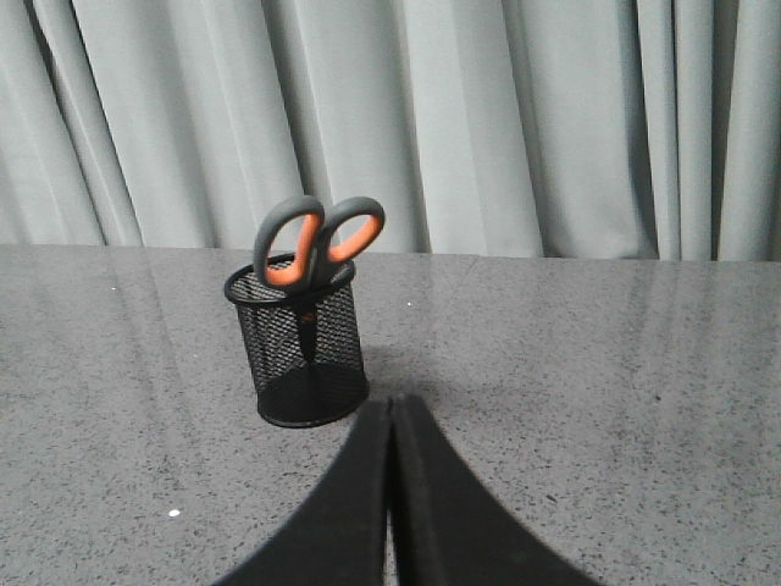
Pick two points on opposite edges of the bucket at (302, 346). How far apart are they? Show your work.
Real size ≈ 7.5 cm
Edge pixels: (247, 350), (359, 336)
Size in the image = √((359 − 247)² + (350 − 336)²) = 113 px
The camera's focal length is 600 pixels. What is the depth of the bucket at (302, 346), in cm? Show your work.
Distance from the camera = focal length × real size / size in the image = 600 × 7.5 / 113 = 39.8 cm
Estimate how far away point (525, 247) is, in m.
0.671
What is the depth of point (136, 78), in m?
0.741
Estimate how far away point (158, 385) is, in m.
0.481
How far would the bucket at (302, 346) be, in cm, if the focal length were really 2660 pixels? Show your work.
Distance from the camera = focal length × real size / size in the image = 2660 × 7.5 / 113 = 176.5 cm
